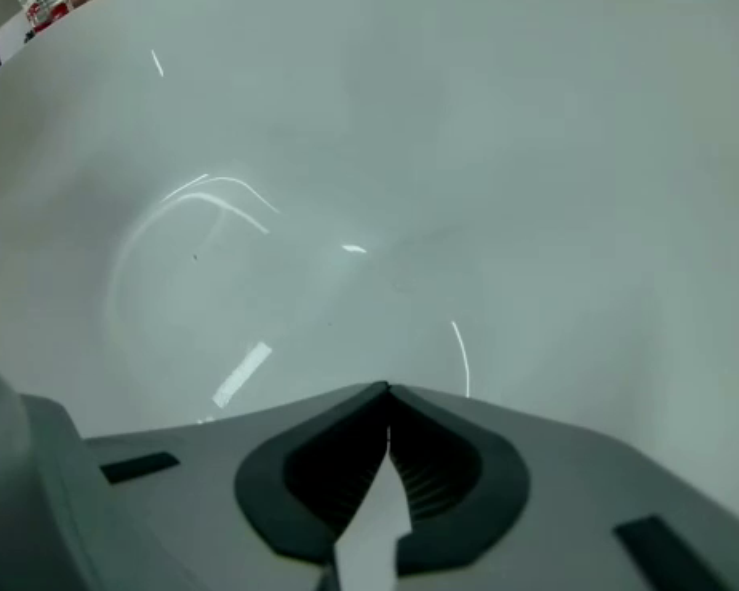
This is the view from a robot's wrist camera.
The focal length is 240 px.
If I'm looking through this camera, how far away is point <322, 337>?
32.8 centimetres
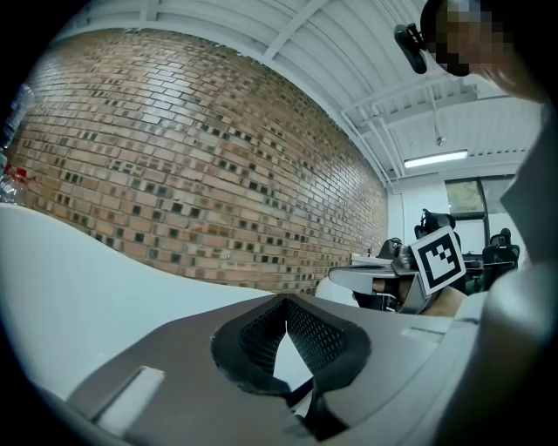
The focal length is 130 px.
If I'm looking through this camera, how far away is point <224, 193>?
65.4 centimetres
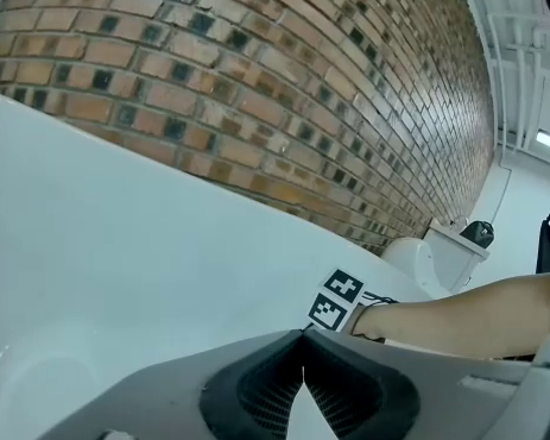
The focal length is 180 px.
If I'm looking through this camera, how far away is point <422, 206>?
90.1 centimetres
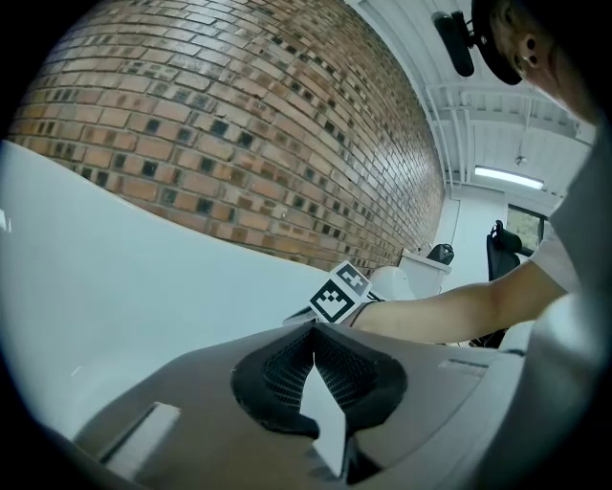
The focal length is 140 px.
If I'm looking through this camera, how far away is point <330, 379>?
8.1 centimetres
